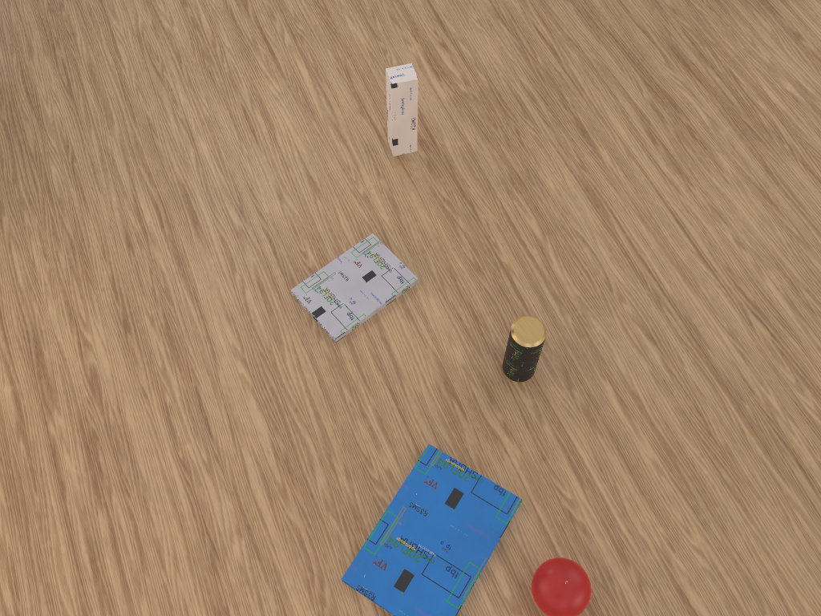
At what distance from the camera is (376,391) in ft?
4.343

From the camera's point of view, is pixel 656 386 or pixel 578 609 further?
pixel 656 386

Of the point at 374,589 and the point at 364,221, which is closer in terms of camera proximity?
the point at 374,589

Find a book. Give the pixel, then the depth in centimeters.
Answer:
(354, 287), 140.2 centimeters

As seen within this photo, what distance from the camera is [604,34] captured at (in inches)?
67.39

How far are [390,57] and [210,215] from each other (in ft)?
1.649

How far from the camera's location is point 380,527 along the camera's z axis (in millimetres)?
1207

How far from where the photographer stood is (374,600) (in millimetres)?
1158

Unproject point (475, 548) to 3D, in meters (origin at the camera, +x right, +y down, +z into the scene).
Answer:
(0.094, 0.345, 1.193)

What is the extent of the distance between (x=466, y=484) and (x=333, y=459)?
206 mm

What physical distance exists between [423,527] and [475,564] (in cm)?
9.0

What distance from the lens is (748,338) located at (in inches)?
53.98

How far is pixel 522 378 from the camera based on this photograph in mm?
1316

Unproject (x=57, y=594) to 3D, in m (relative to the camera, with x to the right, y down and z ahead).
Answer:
(-0.498, 0.404, 1.172)

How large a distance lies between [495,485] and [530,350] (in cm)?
20.8

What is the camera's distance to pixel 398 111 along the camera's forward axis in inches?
57.20

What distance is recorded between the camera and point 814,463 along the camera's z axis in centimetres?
126.7

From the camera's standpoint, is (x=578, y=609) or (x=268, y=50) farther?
(x=268, y=50)
